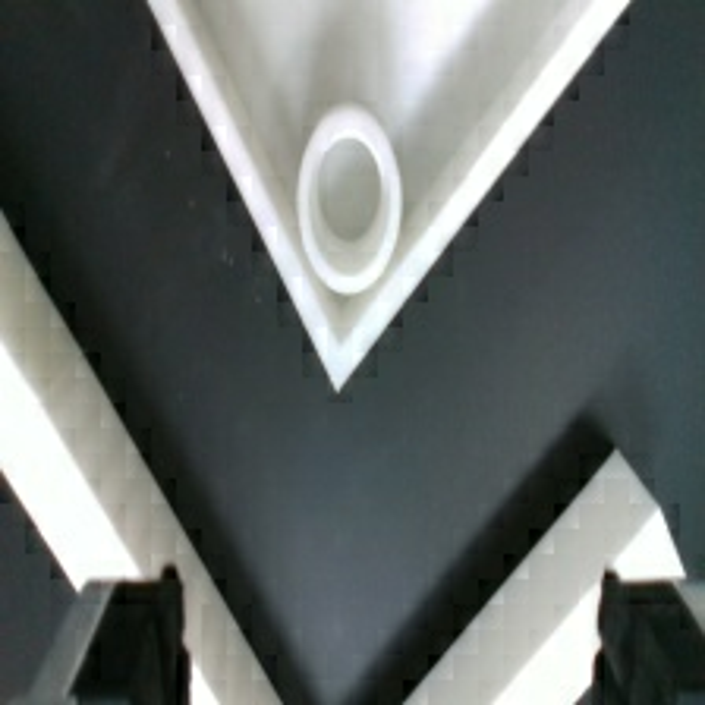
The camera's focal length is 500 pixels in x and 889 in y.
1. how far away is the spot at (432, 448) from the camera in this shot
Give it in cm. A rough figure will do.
20 cm
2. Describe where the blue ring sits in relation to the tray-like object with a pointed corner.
The ring is white, not blue, and it sits inside the pointed corner of the tray-like object.
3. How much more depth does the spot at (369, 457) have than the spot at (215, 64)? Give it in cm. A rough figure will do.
4 cm
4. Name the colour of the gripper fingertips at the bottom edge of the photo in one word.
Black
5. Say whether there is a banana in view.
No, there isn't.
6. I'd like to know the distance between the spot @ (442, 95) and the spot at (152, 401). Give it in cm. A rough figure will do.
12 cm
